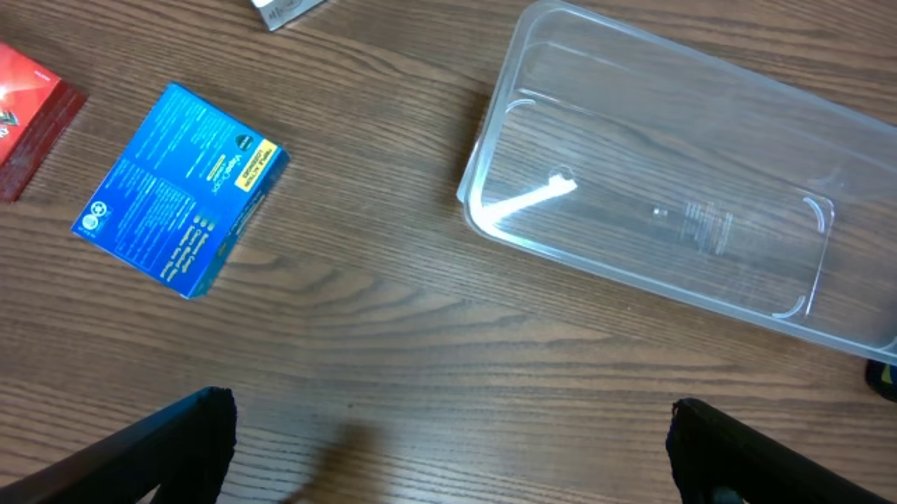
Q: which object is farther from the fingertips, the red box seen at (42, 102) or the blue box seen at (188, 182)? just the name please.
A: the red box
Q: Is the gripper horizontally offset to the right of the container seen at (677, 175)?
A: no
